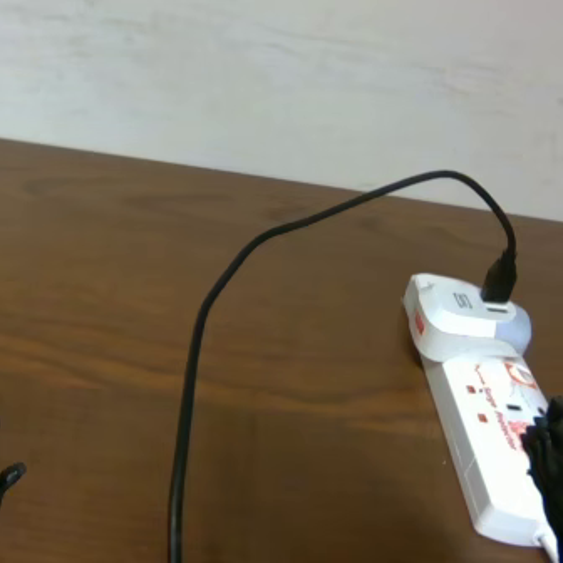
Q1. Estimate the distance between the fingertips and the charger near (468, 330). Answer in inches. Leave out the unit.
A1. 10.4

